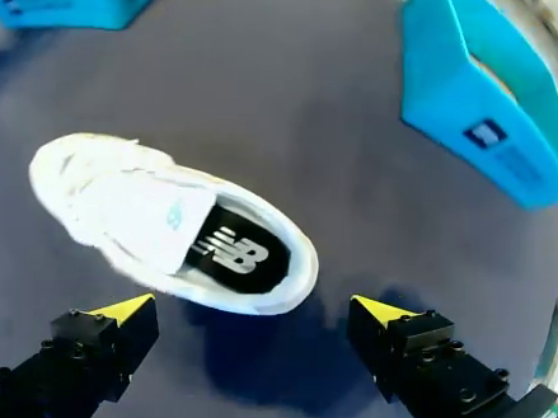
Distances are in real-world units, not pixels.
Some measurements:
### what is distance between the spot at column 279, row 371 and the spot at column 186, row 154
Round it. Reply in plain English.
Somewhere around 0.25m.

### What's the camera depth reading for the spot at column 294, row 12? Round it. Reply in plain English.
It's roughly 0.32m from the lens.

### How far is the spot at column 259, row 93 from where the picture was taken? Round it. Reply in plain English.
0.29m or so.

